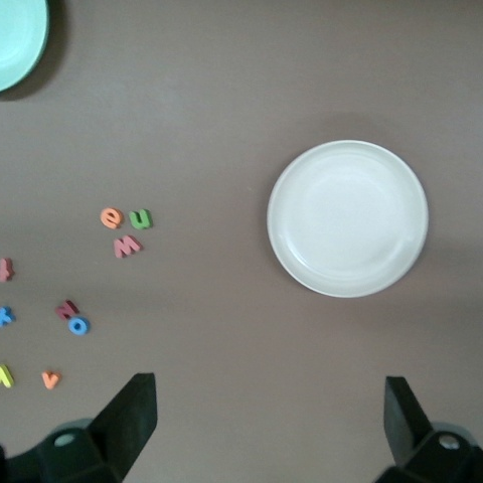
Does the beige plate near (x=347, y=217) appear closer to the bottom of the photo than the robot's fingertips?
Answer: No.
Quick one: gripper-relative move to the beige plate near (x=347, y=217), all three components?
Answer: Right 77 mm; up 52 mm; forward 352 mm.
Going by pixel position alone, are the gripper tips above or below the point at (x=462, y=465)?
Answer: Above.
